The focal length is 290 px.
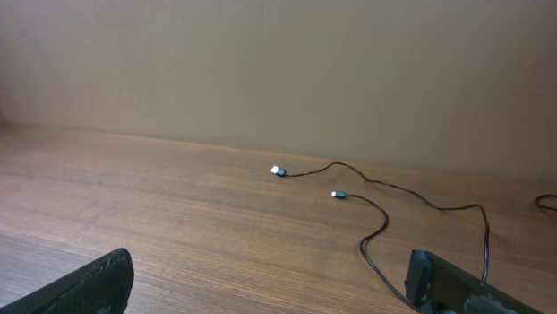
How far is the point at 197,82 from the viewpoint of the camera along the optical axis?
65.7 cm

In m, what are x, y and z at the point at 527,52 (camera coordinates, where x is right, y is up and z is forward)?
(0.411, 0.173, 0.482)

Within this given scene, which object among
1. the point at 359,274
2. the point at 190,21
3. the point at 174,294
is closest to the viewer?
the point at 174,294

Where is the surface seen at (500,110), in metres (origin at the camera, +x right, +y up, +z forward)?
(0.400, 0.083, 0.525)

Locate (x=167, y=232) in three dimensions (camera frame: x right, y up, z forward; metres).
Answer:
(-0.154, -0.106, 0.402)

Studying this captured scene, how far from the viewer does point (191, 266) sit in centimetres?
34.5

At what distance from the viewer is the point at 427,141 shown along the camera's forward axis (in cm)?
58.0

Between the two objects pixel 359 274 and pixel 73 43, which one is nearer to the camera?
pixel 359 274

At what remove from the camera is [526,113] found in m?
0.52

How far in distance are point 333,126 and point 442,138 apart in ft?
0.70

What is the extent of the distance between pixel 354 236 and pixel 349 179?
0.17m

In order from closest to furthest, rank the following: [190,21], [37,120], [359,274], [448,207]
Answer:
[359,274] < [448,207] < [190,21] < [37,120]

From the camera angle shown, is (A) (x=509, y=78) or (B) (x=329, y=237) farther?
(A) (x=509, y=78)

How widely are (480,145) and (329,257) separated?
0.41m

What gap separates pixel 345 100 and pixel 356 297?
38.8cm

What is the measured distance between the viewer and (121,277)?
8.7 centimetres

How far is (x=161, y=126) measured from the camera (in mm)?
731

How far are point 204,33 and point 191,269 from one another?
1.567 feet

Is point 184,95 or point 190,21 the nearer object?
point 190,21

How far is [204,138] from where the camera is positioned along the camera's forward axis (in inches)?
28.03

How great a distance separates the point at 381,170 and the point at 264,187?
0.791 feet

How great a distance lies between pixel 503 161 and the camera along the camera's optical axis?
1.827 feet

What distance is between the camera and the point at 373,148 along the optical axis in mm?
614
